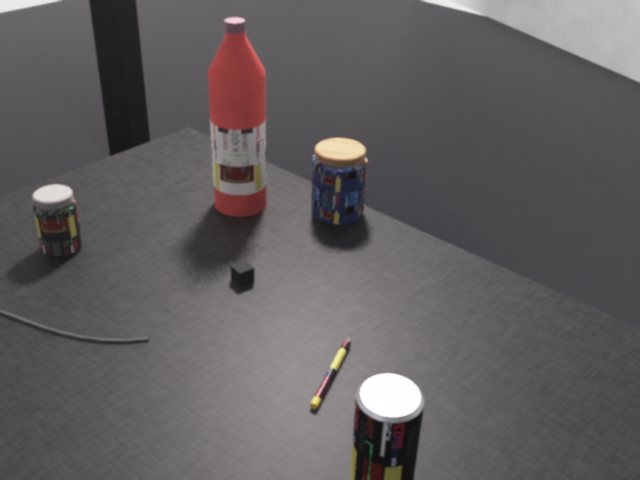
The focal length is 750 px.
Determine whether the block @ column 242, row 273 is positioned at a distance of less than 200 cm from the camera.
Yes.
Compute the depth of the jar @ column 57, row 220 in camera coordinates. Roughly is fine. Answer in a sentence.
The distance between the lens and the jar @ column 57, row 220 is 109 cm.
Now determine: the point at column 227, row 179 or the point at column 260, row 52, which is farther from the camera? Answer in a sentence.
Of the point at column 227, row 179 and the point at column 260, row 52, the one with the larger depth is the point at column 260, row 52.
